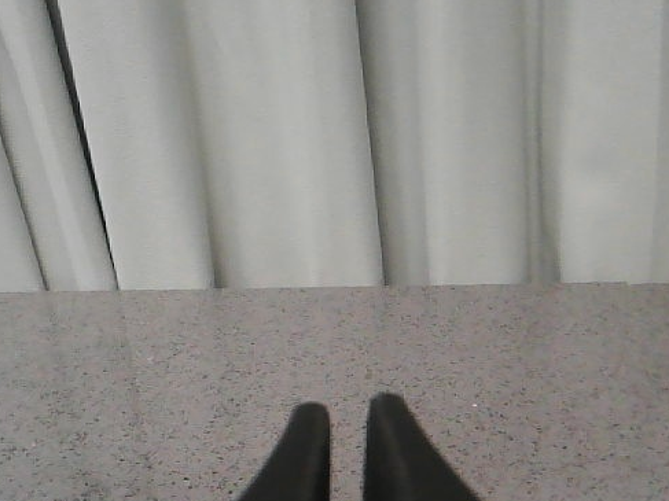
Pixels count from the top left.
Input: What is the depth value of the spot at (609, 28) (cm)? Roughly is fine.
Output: Roughly 54 cm.
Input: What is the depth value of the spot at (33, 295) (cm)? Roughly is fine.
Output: Roughly 67 cm.
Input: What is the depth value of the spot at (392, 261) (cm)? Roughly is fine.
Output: Roughly 65 cm.
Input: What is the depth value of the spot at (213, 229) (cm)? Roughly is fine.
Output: Roughly 66 cm.
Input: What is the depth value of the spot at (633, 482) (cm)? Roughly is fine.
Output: Roughly 37 cm.
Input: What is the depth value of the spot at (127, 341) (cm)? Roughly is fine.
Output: Roughly 57 cm.
